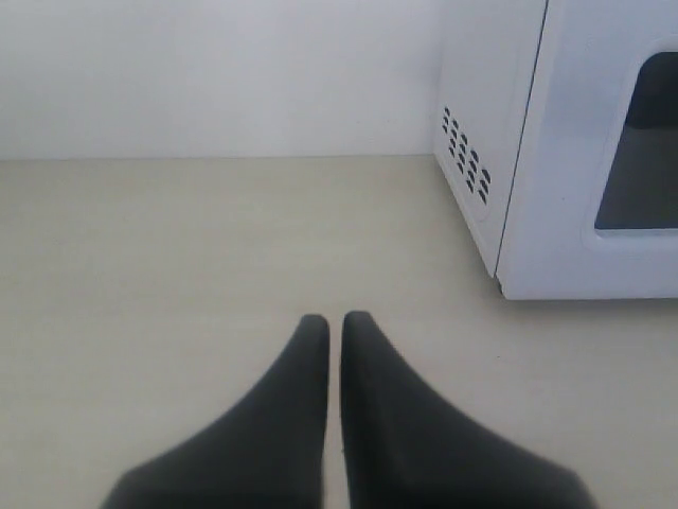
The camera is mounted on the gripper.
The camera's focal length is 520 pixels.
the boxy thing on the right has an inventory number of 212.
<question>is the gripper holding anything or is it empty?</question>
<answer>it's empty</answer>
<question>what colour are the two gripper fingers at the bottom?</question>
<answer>the gripper fingers are black.</answer>
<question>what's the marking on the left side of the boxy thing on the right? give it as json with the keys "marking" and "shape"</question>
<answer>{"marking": "rows of small dark holes", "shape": "oval"}</answer>
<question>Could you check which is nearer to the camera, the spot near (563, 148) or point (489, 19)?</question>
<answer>spot near (563, 148)</answer>
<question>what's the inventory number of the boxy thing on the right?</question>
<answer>its inventory number is 212.</answer>
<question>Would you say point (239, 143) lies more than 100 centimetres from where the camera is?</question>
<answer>no</answer>
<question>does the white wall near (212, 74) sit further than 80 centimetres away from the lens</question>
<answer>no</answer>
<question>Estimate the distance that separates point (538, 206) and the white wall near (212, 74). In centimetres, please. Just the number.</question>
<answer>29.6</answer>
